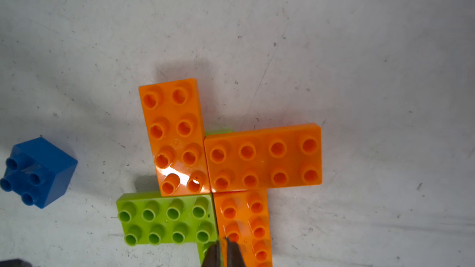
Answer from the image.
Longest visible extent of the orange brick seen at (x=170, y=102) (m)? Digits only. 0.062
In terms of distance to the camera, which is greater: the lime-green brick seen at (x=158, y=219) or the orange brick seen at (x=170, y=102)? lime-green brick
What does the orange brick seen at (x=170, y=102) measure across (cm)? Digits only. 3.2
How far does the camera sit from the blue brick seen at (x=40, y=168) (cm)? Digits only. 13.5
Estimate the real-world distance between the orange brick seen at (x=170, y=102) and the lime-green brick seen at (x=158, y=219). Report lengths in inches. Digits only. 2.8
